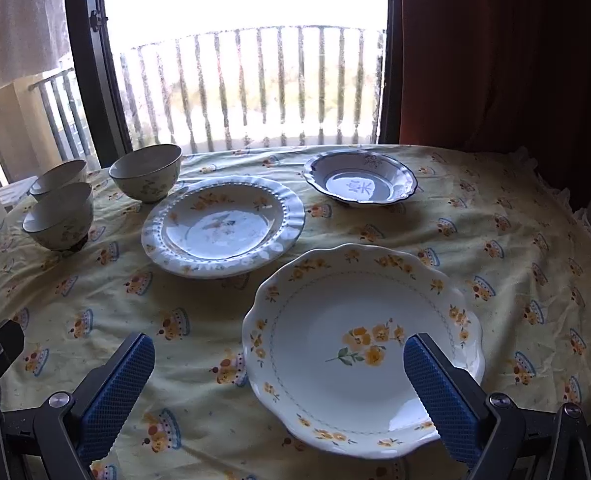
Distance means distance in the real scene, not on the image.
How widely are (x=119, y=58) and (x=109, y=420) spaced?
85.3cm

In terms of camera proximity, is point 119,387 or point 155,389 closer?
point 119,387

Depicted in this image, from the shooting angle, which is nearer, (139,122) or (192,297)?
(192,297)

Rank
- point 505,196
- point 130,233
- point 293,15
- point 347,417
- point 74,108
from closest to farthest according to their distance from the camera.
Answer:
point 347,417 < point 130,233 < point 505,196 < point 293,15 < point 74,108

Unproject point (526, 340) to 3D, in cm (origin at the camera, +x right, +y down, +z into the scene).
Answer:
(26.3, 10.9, 25.4)

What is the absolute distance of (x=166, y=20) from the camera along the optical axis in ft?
1.82

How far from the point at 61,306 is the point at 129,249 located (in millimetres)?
123

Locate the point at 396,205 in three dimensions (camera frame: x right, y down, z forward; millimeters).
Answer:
(155, -53, 448)

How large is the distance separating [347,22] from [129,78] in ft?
1.91

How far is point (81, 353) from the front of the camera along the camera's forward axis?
24.4cm

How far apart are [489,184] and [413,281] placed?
14.99 inches

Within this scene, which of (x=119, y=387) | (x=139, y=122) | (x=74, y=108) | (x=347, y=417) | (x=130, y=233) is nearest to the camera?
(x=119, y=387)

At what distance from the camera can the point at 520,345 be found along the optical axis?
0.25m

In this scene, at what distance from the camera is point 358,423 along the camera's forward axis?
0.20m

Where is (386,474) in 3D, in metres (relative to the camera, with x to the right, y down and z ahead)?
(0.073, 0.177, 0.171)

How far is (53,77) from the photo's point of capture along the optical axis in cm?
158.5

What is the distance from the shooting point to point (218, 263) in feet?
1.00

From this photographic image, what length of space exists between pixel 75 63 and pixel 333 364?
0.85 metres

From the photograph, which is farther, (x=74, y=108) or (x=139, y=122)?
(x=74, y=108)

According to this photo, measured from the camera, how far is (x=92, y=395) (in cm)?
6.2

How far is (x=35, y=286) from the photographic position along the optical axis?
0.31m

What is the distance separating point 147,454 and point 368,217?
0.39m

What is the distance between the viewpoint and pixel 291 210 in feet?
1.24
